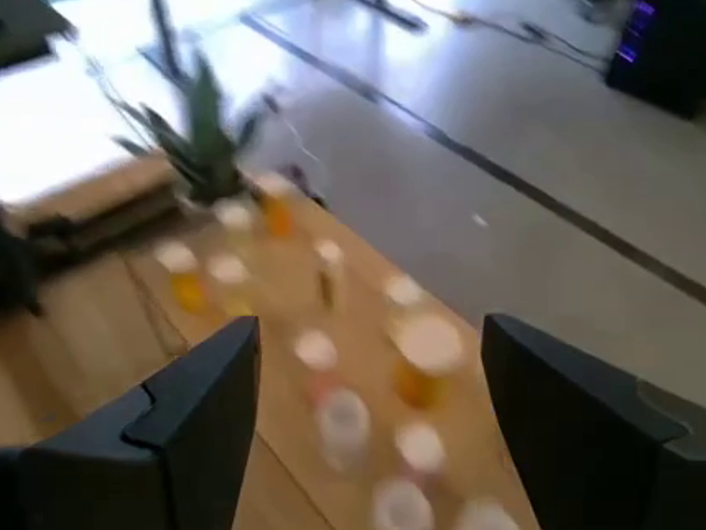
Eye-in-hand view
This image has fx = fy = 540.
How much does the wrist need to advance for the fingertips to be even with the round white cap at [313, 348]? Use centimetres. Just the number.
23.4

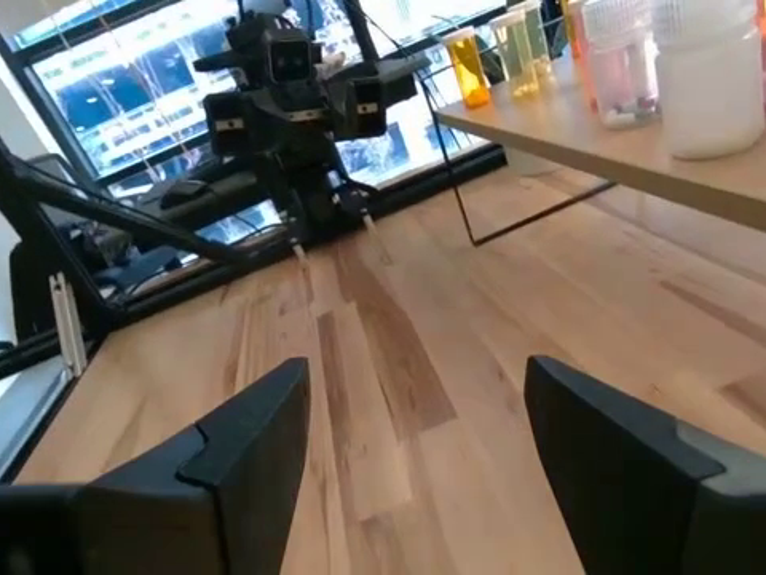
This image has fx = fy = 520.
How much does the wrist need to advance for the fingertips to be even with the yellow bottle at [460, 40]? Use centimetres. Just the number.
39.1

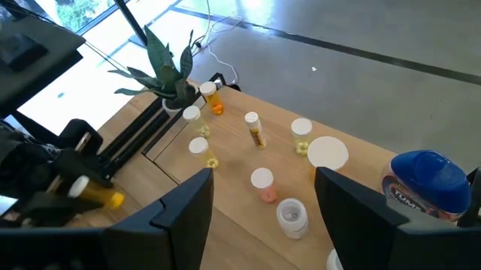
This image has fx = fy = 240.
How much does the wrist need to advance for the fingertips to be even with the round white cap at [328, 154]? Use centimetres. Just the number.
16.0

